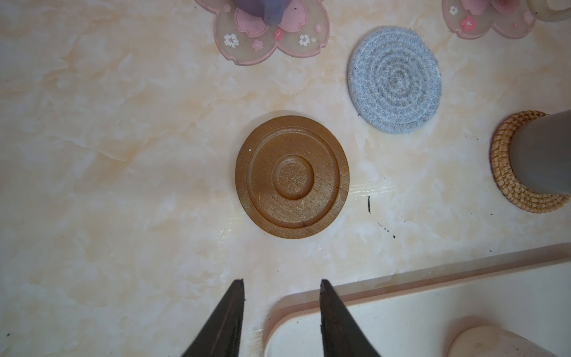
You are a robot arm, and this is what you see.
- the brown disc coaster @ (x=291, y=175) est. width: 10.8cm
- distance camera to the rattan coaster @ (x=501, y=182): 21.8cm
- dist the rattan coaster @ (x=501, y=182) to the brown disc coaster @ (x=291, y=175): 23.3cm
